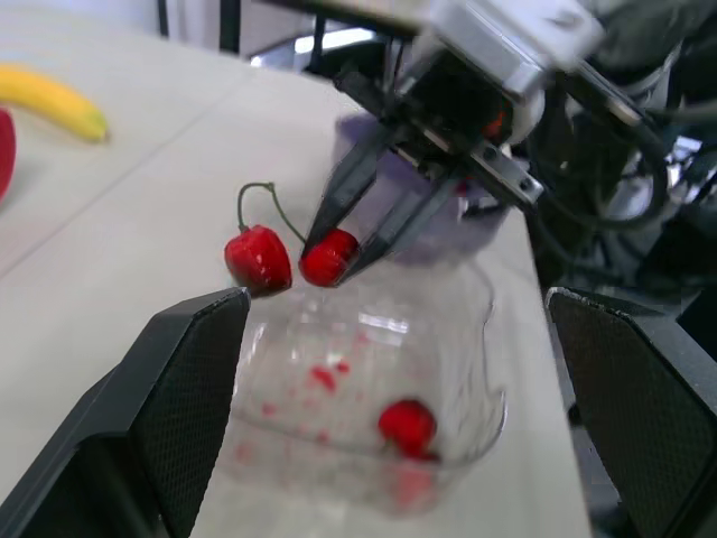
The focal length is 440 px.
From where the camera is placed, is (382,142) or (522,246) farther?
(522,246)

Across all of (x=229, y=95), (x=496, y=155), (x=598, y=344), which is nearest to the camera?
(x=598, y=344)

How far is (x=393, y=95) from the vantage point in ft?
0.593

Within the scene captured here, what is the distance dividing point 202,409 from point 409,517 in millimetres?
189

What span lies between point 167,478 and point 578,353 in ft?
0.252

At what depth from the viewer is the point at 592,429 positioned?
81 mm

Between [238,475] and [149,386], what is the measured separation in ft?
0.612

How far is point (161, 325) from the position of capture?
0.073 metres

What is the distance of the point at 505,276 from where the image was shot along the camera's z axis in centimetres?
39.4

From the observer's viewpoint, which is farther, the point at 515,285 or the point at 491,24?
the point at 515,285

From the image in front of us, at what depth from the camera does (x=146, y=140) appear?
1.437ft

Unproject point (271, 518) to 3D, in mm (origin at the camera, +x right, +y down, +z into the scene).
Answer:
(-44, 120, 211)

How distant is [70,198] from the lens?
1.164ft

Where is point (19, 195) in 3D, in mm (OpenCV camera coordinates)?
(-274, -60, 347)

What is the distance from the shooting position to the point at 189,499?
0.069 meters

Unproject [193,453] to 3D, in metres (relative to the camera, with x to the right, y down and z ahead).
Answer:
(-0.027, 0.029, 0.070)

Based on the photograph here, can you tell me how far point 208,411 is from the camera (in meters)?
0.076

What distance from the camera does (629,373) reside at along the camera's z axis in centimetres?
7.2

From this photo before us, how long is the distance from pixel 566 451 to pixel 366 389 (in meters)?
0.130

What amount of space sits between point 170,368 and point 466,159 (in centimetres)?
16.0

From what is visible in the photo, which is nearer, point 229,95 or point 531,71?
point 531,71

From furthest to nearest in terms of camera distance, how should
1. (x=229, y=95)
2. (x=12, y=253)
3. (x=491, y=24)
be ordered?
(x=229, y=95), (x=12, y=253), (x=491, y=24)
